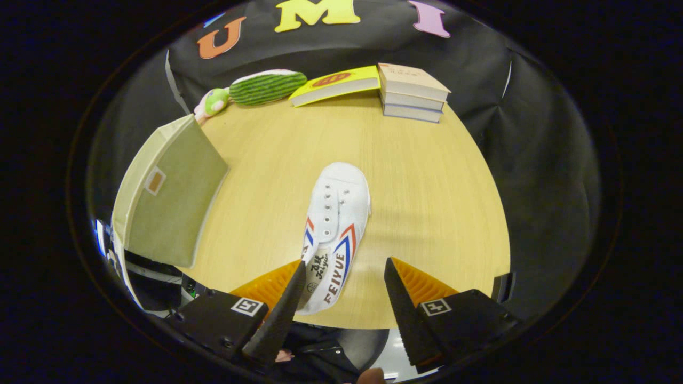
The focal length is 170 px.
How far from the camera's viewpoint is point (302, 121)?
0.41 m

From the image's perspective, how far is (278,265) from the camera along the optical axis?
0.776 feet

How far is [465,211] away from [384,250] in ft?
0.60

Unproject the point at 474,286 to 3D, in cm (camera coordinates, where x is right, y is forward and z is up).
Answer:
(22.3, 20.4, -17.5)

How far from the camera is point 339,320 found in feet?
0.64

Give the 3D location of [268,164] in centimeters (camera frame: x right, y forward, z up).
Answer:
(-16.6, 33.8, 8.3)

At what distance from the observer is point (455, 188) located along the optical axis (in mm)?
306

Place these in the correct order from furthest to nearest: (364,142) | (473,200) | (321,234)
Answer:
(364,142)
(473,200)
(321,234)

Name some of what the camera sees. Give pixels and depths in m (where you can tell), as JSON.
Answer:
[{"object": "yellow book", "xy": [336, 82], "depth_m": 0.380}, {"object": "desk", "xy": [427, 202], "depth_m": 0.290}, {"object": "green plush toy", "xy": [256, 88], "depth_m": 0.397}, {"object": "storage box", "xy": [171, 197]}]

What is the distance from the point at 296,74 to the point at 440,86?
457mm

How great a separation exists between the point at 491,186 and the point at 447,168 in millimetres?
133

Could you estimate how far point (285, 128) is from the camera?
401mm

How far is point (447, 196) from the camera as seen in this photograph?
0.972 feet

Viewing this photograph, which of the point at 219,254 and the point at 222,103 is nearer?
the point at 219,254

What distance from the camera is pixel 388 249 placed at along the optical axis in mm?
249

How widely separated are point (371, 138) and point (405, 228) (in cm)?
23.8

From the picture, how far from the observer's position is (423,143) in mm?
370

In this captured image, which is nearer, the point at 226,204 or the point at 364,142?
the point at 226,204
